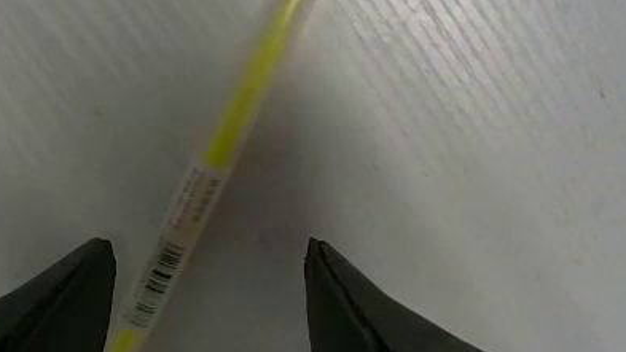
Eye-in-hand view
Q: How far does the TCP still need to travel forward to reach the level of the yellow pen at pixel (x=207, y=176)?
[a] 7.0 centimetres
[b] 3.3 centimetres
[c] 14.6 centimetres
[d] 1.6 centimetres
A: d
